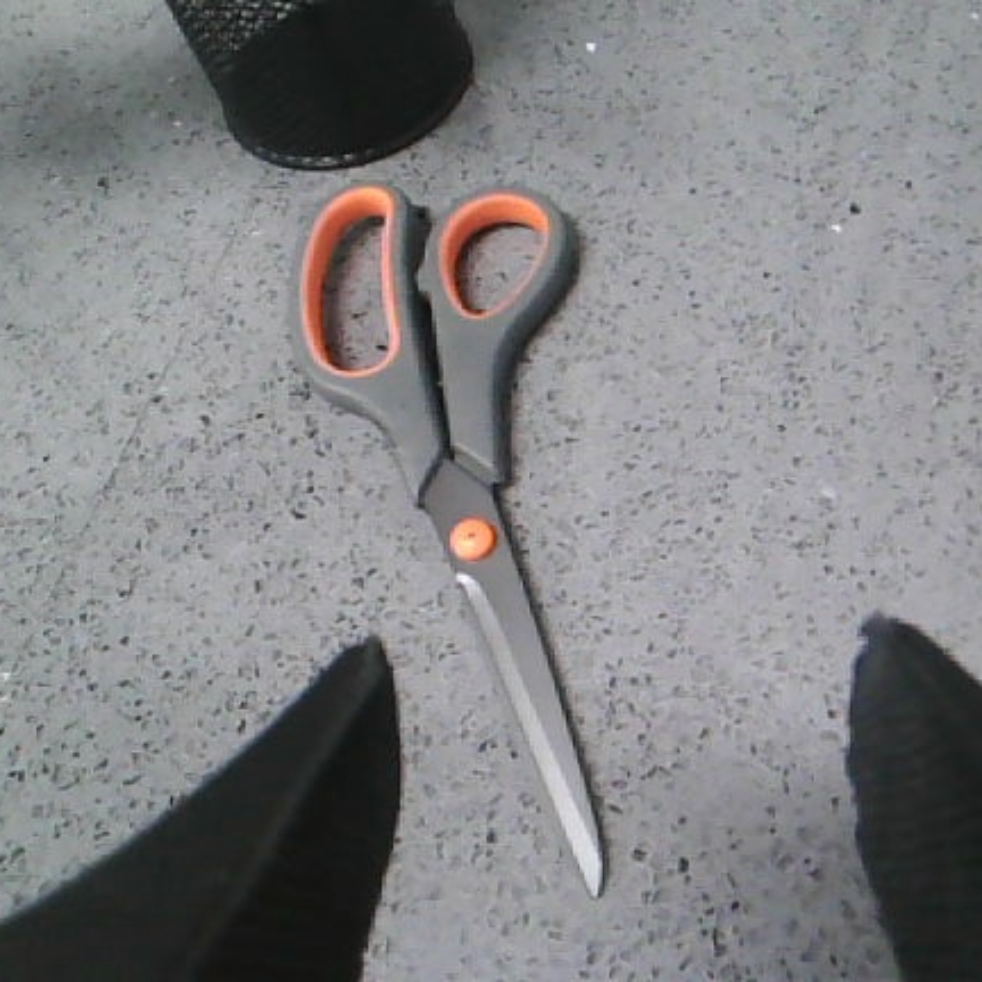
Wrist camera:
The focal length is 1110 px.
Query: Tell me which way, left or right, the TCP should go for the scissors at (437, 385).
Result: Left
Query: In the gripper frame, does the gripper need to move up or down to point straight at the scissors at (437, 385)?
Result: Down
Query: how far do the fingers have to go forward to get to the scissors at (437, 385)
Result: 17.1 centimetres
